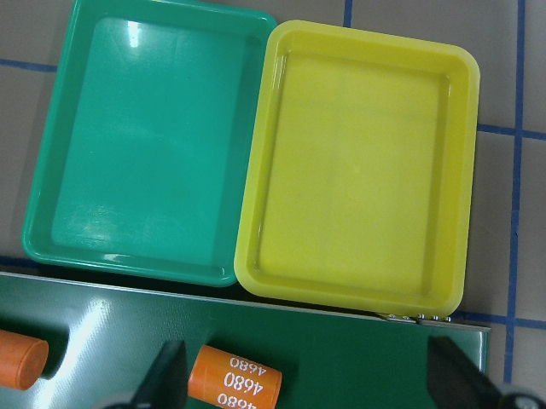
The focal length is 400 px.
Operator: Of right or left, which half of the picture contains the part of the yellow tray at (359,187)?
Robot: Right
Operator: If the orange cylinder at (23,354) is the target, which direction of camera turn would worsen the aim, right or left?
Robot: Right
Operator: Suppose the orange cylinder at (23,354) stays put and the gripper edges left from the camera's view. Does the gap between them shrink?
Robot: Yes
